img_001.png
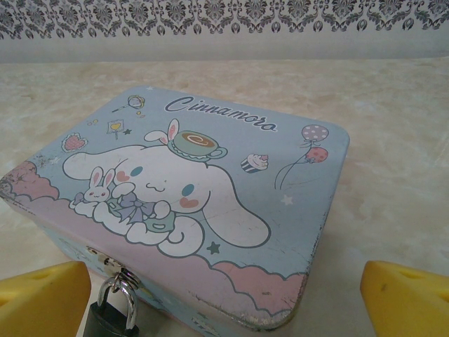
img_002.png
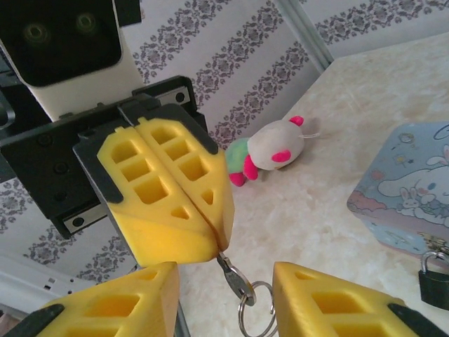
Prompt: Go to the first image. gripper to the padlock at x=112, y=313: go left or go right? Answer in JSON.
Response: {"value": "left"}

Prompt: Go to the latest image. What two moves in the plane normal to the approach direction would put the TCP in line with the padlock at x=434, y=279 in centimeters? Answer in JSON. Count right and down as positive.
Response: {"right_cm": 18.5, "down_cm": 11.8}

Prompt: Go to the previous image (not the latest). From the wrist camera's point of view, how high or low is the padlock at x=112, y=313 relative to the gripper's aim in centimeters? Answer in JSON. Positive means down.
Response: {"down_cm": 6.0}

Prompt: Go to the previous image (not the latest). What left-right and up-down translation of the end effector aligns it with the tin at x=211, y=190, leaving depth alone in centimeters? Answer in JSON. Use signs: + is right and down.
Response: {"right_cm": -0.7, "down_cm": -0.2}

